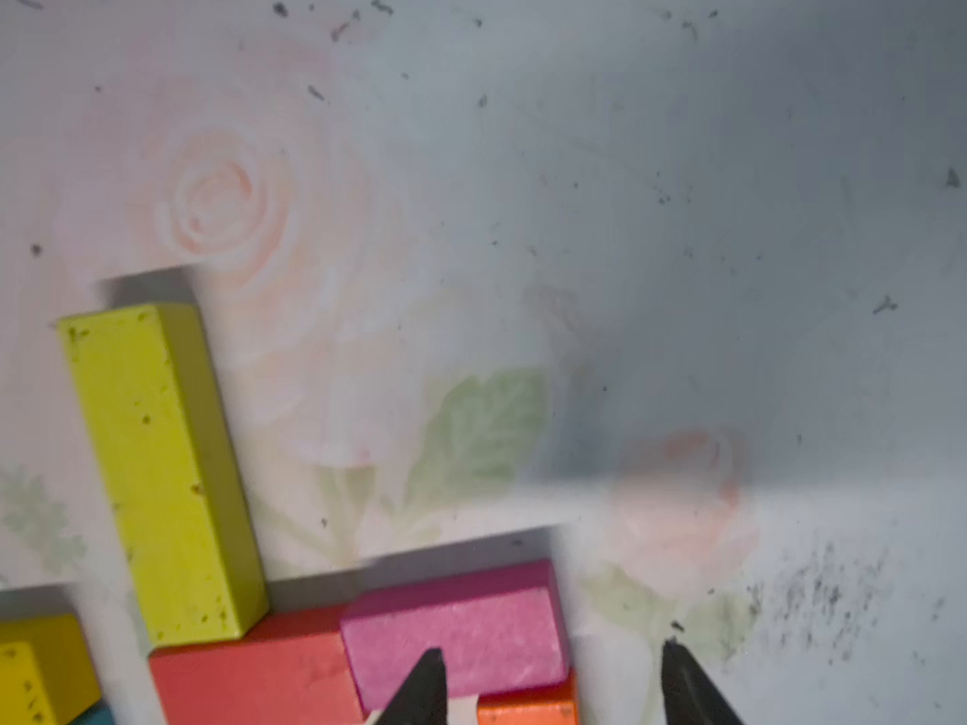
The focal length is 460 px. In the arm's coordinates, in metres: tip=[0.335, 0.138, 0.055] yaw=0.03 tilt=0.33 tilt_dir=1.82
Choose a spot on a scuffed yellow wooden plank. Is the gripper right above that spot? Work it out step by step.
Scuffed yellow wooden plank: pixel (138, 350)
Going straight down, the gripper lands at: (548, 584)
Offset right in the picture ≈ -0.108 m
Offset up in the picture ≈ 0.057 m
Picture right, in the arm's axes = (cos(yaw), sin(yaw)) = (cos(0.03), sin(0.03)) = (1.000, 0.030)
Picture up, in the arm's axes = (-sin(yaw), cos(yaw)) = (-0.030, 1.000)
Move = offset right · picture right + offset up · picture up = -0.108 · (1.000, 0.030) + 0.057 · (-0.030, 1.000) = (-0.110, 0.054) m
New position = tip + move = (0.335, 0.138) + (-0.110, 0.054) = (0.225, 0.192) m
Distance to move = √((-0.110)² + 0.054²) = 0.123 m
Lined up (within 0.02 m)? 0.123 ≥ 0.02, so no
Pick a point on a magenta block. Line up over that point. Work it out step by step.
Magenta block: pixel (493, 620)
Going straight down, the gripper lands at: (548, 584)
Offset right in the picture ≈ -0.015 m
Offset up in the picture ≈ -0.010 m
Picture right, in the arm's axes = (cos(yaw), sin(yaw)) = (cos(0.03), sin(0.03)) = (1.000, 0.030)
Picture up, in the arm's axes = (-sin(yaw), cos(yaw)) = (-0.030, 1.000)
Move = offset right · picture right + offset up · picture up = -0.015 · (1.000, 0.030) + (-0.010) · (-0.030, 1.000) = (-0.015, -0.010) m
New position = tip + move = (0.335, 0.138) + (-0.015, -0.010) = (0.320, 0.128) m
Distance to move = √((-0.015)² + (-0.010)²) = 0.018 m
Already lined up (within 0.02 m)? 0.018 < 0.02, so yes
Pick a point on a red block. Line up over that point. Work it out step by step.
Red block: pixel (269, 684)
Going straight down, the gripper lands at: (548, 584)
Offset right in the picture ≈ -0.081 m
Offset up in the picture ≈ -0.033 m
Picture right, in the arm's axes = (cos(yaw), sin(yaw)) = (cos(0.03), sin(0.03)) = (1.000, 0.030)
Picture up, in the arm's axes = (-sin(yaw), cos(yaw)) = (-0.030, 1.000)
Move = offset right · picture right + offset up · picture up = -0.081 · (1.000, 0.030) + (-0.033) · (-0.030, 1.000) = (-0.080, -0.035) m
New position = tip + move = (0.335, 0.138) + (-0.080, -0.035) = (0.255, 0.103) m
Distance to move = √((-0.080)² + (-0.035)²) = 0.087 m
Already lined up (within 0.02 m)? 0.087 ≥ 0.02, so no
